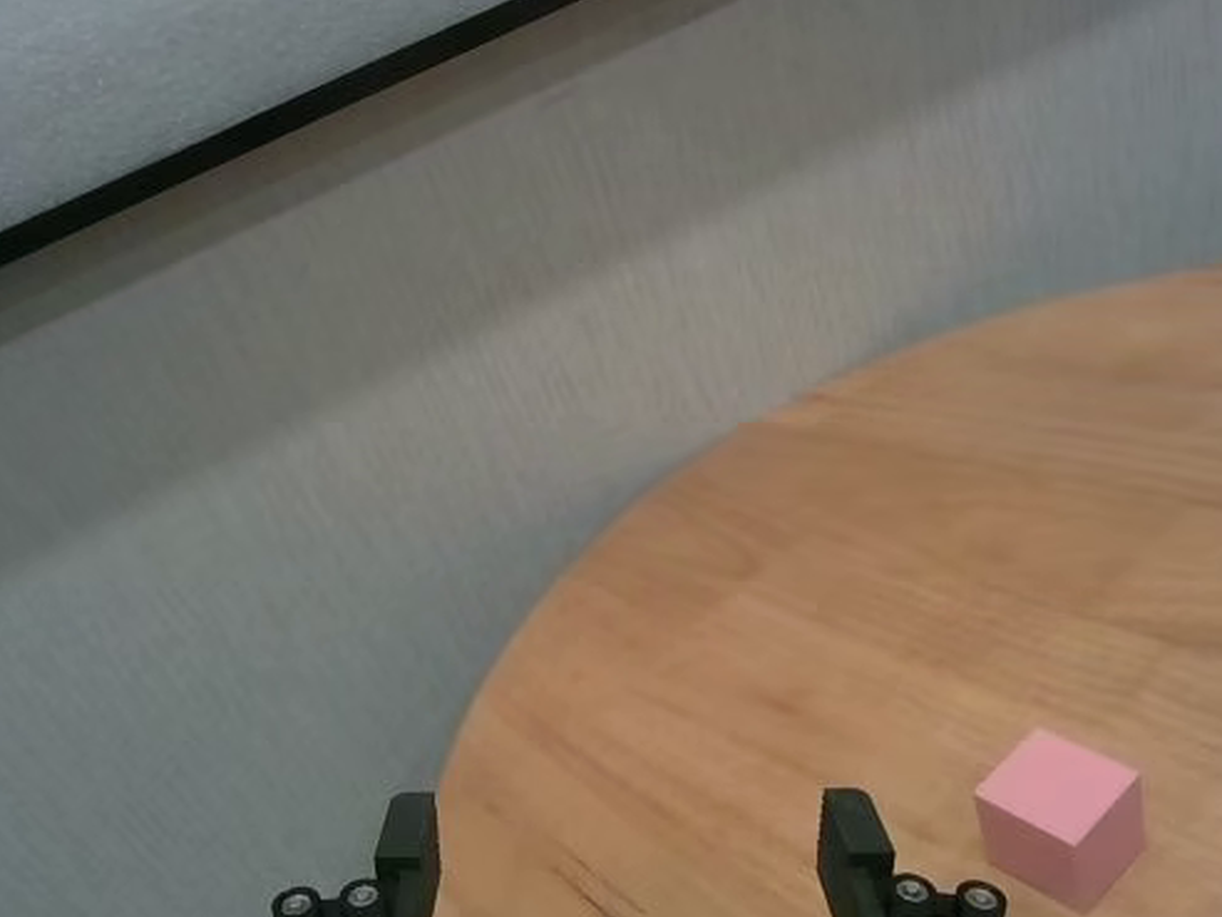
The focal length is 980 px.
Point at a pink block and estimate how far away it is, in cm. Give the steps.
Pixel: (1061, 803)
Edge pixels: (987, 780), (1136, 854)
Size in pixels = sqrt((1136 - 987)^2 + (854 - 780)^2) = 166 px
True size: about 4.4 cm
Distance from the camera = focal length * true size / size in pixels = 980 * 4.4 / 166 = 26.0 cm
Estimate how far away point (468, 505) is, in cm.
52.5
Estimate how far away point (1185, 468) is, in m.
0.392
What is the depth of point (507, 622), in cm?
56.0
